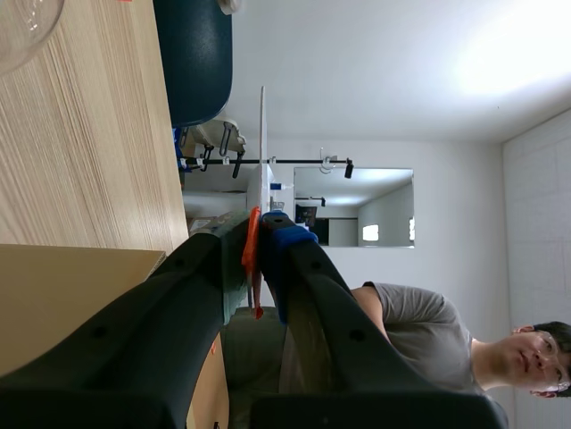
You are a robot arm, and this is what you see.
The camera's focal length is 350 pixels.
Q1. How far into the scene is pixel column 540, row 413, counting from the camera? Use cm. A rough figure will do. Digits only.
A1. 205

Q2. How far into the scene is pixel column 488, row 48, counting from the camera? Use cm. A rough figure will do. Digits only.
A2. 141

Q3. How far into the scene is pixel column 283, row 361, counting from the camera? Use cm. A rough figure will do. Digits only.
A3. 104

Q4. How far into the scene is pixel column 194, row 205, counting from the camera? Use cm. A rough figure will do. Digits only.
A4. 225

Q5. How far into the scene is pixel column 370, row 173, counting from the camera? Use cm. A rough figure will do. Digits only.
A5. 253

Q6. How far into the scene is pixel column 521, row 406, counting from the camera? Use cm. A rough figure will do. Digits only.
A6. 221

